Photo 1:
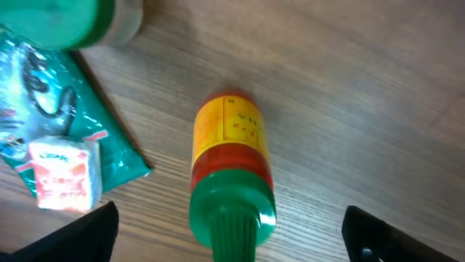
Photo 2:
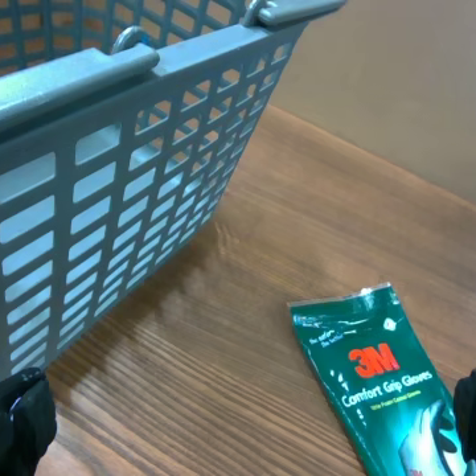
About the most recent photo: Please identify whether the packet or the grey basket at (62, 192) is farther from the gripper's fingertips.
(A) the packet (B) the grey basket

A

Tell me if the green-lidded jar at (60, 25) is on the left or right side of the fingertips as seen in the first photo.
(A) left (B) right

A

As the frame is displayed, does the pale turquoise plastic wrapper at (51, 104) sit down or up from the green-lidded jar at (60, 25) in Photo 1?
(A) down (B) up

A

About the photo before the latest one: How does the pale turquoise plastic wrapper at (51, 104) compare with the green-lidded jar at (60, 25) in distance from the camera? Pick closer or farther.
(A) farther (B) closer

A

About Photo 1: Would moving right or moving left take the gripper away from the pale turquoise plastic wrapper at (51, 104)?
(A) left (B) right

B

